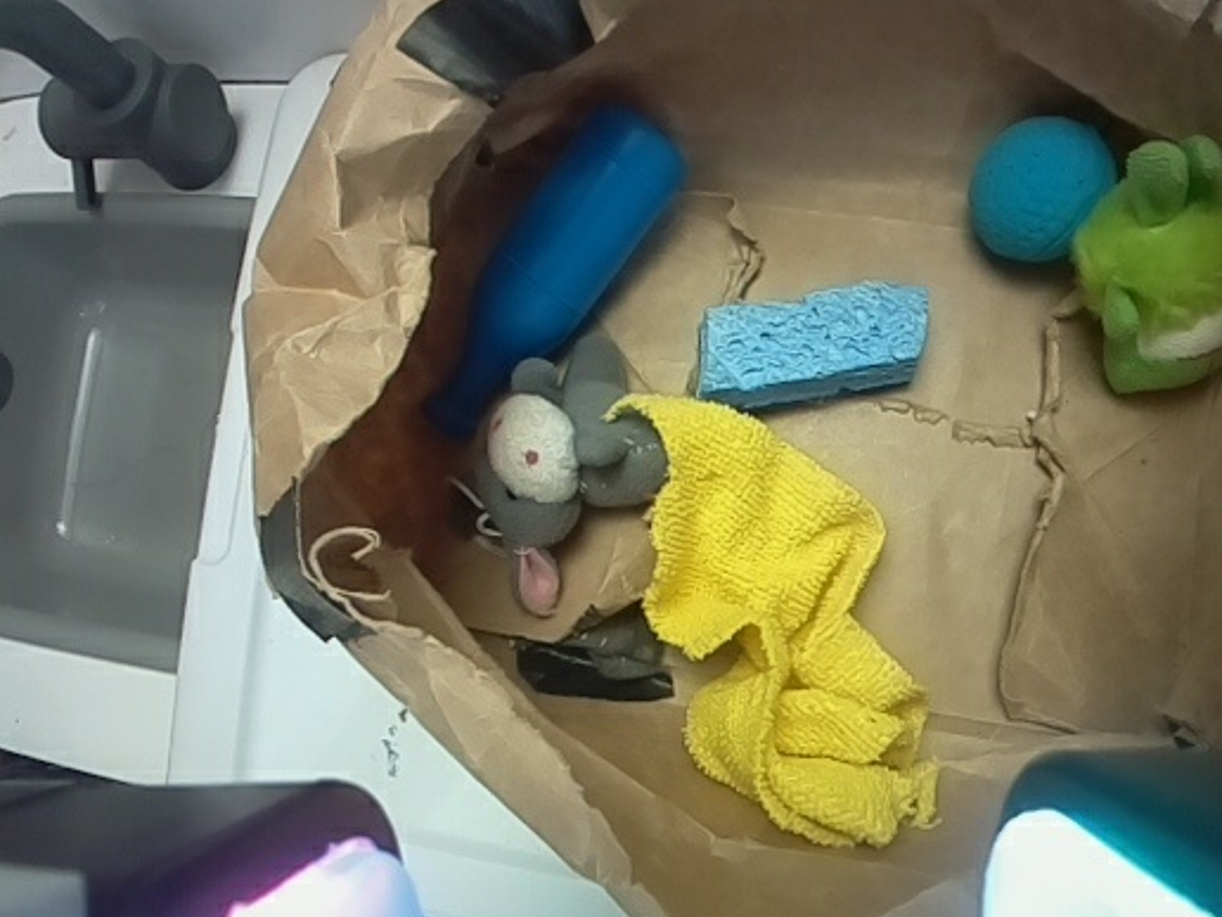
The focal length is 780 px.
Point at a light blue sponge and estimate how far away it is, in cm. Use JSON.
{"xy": [811, 342], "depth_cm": 22.1}
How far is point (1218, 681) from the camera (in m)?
0.205
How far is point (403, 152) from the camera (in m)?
0.155
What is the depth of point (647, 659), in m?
0.237
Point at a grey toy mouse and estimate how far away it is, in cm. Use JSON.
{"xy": [548, 453], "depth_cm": 20.6}
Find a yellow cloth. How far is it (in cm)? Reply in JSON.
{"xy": [777, 614], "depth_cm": 21.7}
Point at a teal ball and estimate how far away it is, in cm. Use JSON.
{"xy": [1040, 186], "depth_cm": 20.8}
